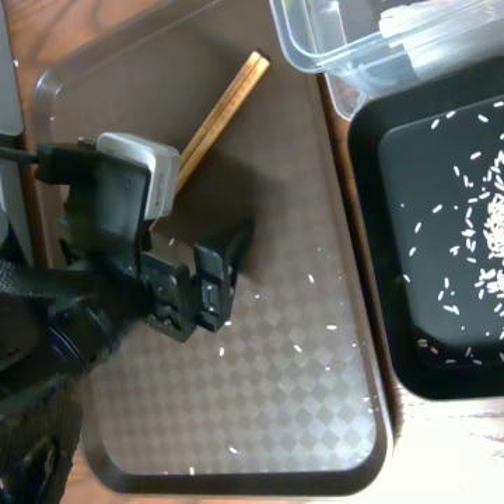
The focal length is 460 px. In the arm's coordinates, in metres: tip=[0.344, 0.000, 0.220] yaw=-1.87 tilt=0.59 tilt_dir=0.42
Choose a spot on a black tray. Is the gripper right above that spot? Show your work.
Black tray: at (394, 149)
Where the gripper would land: (438, 304)
Offset right in the image ~ -0.030 m
Offset up in the image ~ 0.107 m
Image right, in the arm's axes = (cos(yaw), sin(yaw)) = (cos(-1.87), sin(-1.87)) = (-0.295, -0.956)
Image up, in the arm's axes = (-sin(yaw), cos(yaw)) = (0.956, -0.295)
Move = offset right * image right + offset up * image up = -0.030 * (-0.295, -0.956) + 0.107 * (0.956, -0.295) = (0.111, -0.003) m
Goal = tip + move = (0.344, 0.000) + (0.111, -0.003) = (0.455, -0.003) m
Length of the move = sqrt(0.111**2 + (-0.003)**2) = 0.111 m
Lined up (within 0.02 m)? 0.111 >= 0.02, so no
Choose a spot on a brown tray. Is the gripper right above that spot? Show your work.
Brown tray: at (263, 415)
Where the gripper would land: (438, 304)
Offset right in the image ~ -0.132 m
Offset up in the image ~ -0.094 m
Image right, in the arm's axes = (cos(yaw), sin(yaw)) = (cos(-1.87), sin(-1.87)) = (-0.295, -0.956)
Image up, in the arm's axes = (-sin(yaw), cos(yaw)) = (0.956, -0.295)
Move = offset right * image right + offset up * image up = -0.132 * (-0.295, -0.956) + (-0.094) * (0.956, -0.295) = (-0.051, 0.154) m
Goal = tip + move = (0.344, 0.000) + (-0.051, 0.154) = (0.293, 0.154) m
Length of the move = sqrt((-0.051)**2 + 0.154**2) = 0.162 m
Lined up (within 0.02 m)? 0.162 >= 0.02, so no
